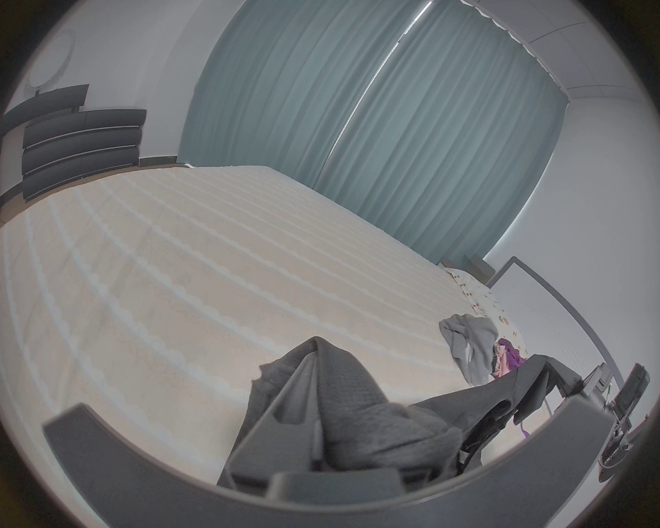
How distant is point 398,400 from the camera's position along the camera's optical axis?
22.8 cm

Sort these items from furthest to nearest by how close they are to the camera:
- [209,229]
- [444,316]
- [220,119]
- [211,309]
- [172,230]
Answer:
[220,119] > [444,316] > [209,229] > [172,230] > [211,309]

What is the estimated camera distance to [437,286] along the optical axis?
780mm

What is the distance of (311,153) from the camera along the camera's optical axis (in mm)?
1268

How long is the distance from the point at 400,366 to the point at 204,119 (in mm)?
2295

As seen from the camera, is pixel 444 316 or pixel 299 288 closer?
pixel 299 288

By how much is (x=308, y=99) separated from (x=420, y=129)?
0.882 m

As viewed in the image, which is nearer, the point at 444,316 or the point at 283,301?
the point at 283,301

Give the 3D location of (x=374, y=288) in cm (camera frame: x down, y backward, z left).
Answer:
(6.6, -47.2, -12.3)

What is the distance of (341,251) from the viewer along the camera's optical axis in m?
0.545

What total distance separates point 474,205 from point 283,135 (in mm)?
1695

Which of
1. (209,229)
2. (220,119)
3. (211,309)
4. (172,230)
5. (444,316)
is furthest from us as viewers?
(220,119)

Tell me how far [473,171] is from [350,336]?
1.623 m

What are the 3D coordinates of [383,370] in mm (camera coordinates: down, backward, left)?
(179, -265, -91)

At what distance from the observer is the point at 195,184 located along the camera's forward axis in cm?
43.9

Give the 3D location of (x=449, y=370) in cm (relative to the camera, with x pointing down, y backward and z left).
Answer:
(25.2, -33.4, -28.4)

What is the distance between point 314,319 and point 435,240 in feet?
4.991

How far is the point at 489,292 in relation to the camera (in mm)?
1062

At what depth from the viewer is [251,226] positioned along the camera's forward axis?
41.7 cm

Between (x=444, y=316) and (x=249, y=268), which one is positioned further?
(x=444, y=316)

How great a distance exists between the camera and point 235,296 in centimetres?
24.6

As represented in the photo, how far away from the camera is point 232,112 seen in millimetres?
1166

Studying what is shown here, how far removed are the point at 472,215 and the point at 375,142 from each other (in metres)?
1.020
